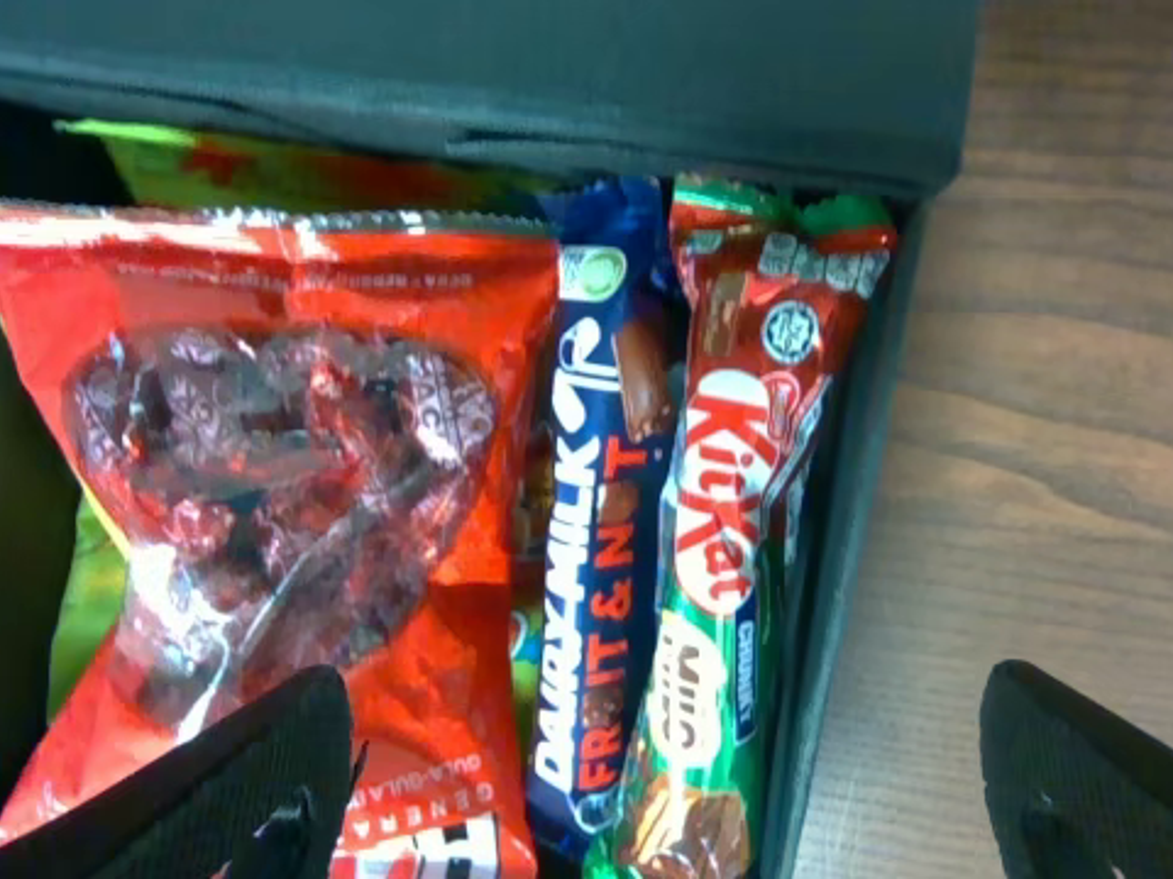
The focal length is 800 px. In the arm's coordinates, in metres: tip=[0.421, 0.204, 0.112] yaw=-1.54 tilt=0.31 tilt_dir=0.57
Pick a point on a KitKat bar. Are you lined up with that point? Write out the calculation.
KitKat bar: pixel (736, 491)
Spot straight below the gripper: (692, 608)
Offset right in the picture ≈ 0.008 m
Offset up in the picture ≈ 0.020 m
Picture right, in the arm's axes = (cos(yaw), sin(yaw)) = (cos(-1.54), sin(-1.54)) = (0.031, -1.000)
Picture up, in the arm's axes = (-sin(yaw), cos(yaw)) = (1.000, 0.031)
Move = offset right * picture right + offset up * picture up = 0.008 * (0.031, -1.000) + 0.020 * (1.000, 0.031) = (0.020, -0.007) m
Target = tip + move = (0.421, 0.204) + (0.020, -0.007) = (0.441, 0.197) m
Length of the move = sqrt(0.020^2 + (-0.007)^2) = 0.021 m
Lined up (within 0.02 m)? 0.021 >= 0.02, so no
